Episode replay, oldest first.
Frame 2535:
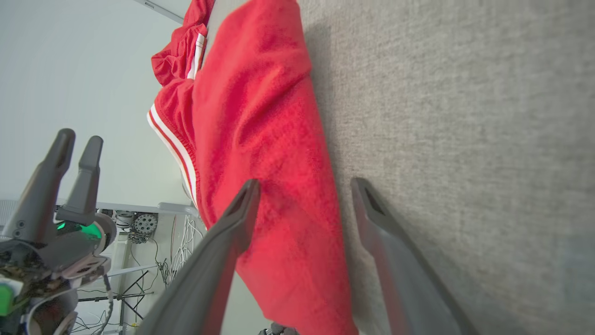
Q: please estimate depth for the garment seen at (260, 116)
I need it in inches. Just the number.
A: 4.0
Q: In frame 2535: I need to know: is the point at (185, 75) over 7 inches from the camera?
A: Yes.
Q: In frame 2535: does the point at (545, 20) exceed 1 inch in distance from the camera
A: Yes.
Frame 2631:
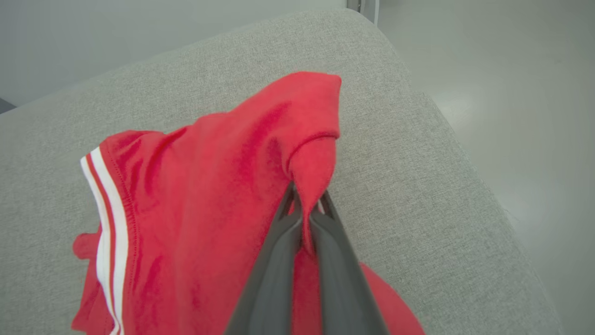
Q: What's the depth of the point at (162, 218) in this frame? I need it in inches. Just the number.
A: 5.8
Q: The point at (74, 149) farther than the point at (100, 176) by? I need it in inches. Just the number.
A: 1.2
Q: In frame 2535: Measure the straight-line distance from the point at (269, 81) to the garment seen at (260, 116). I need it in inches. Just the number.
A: 0.6
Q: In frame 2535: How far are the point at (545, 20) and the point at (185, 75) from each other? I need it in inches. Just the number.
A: 16.5
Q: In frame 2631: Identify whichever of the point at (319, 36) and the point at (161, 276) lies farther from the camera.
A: point at (319, 36)
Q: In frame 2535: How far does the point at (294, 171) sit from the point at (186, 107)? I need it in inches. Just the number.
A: 5.6
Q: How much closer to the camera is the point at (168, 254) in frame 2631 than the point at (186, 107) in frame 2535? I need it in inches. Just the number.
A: 2.0
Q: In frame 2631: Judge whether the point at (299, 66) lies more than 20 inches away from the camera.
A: No.
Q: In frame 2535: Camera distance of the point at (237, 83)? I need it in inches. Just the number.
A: 4.1
